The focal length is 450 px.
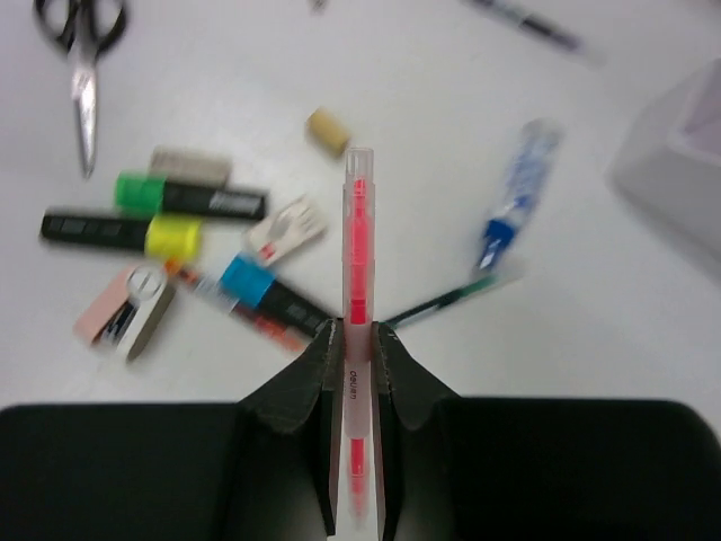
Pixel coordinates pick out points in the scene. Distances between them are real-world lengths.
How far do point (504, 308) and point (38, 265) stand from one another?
1.112 ft

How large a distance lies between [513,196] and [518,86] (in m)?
0.11

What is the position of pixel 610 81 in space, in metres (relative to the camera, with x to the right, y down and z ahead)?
(0.226, -0.167, 0.392)

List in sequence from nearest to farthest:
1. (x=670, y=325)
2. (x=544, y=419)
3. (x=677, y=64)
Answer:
(x=544, y=419) → (x=670, y=325) → (x=677, y=64)

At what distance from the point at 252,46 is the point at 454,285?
9.74 inches

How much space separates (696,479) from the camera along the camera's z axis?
0.03 m

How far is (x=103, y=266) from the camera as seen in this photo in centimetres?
31.0

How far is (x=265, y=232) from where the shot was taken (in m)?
0.31

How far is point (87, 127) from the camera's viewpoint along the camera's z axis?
32.2 cm

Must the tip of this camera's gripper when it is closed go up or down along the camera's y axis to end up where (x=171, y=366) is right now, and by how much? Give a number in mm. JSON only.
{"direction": "down", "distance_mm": 47}

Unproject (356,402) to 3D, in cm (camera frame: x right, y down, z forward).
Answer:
(0.0, 4.7, 15.4)

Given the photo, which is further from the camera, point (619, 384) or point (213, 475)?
point (619, 384)

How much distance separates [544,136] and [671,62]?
0.16m

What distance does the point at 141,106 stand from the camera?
33.2 cm

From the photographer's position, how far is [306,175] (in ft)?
1.12

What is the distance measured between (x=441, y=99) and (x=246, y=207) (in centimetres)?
18.4

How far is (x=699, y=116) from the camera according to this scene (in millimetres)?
359

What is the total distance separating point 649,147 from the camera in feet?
1.11

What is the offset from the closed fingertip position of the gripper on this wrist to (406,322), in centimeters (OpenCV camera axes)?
(3.7, 2.0, 18.3)

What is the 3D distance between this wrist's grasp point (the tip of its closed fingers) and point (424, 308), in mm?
192

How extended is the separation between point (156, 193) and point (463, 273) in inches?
9.16

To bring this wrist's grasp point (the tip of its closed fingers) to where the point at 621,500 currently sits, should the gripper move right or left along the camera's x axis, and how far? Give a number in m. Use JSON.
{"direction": "right", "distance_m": 0.017}

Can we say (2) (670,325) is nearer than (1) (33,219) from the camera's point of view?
No

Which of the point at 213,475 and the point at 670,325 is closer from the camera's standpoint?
the point at 213,475

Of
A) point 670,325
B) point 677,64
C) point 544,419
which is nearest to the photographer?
point 544,419

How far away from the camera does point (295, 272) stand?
12.89 inches

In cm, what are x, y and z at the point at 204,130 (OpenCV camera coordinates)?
(-11.5, -10.5, 33.5)
